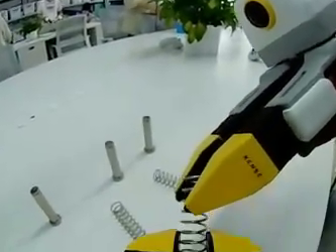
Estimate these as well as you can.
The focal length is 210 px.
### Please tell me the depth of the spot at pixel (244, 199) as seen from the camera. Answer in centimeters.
around 23.7 centimeters

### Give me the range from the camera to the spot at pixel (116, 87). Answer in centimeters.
around 55.4 centimeters

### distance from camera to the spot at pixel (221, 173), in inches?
around 3.9 inches

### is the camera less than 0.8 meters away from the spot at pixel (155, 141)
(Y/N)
Y

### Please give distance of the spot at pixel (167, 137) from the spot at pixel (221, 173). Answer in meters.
around 0.259 meters

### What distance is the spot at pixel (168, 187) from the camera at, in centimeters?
around 26.4 centimeters

